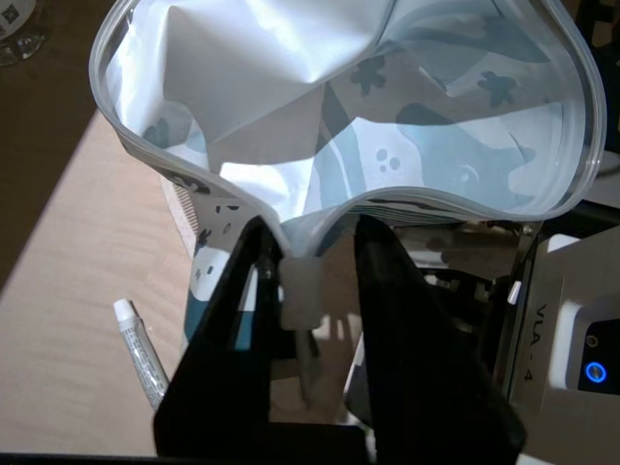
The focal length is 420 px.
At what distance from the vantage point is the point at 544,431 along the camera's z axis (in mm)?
285

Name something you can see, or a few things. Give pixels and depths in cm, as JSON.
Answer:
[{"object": "small white tube", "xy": [142, 352], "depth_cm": 21.8}]

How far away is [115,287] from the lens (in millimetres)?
237

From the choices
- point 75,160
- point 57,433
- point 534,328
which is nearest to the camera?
point 57,433

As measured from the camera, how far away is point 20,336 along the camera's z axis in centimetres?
22.6

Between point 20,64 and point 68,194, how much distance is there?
0.106 m

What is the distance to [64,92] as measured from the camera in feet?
0.884

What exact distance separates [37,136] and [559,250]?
1.268 ft

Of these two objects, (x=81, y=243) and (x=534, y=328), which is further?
(x=534, y=328)

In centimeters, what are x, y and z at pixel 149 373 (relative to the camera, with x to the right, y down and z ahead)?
(-8.6, 7.5, 21.7)

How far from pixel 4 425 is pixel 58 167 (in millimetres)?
152

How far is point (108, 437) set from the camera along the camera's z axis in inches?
8.47

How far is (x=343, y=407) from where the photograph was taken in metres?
0.237

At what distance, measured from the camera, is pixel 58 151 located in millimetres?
258

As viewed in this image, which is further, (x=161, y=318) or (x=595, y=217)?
(x=595, y=217)

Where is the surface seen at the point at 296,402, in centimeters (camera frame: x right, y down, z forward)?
(-0.8, 9.3, 22.9)

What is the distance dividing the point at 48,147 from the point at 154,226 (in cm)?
9.0

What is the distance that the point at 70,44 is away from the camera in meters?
0.280
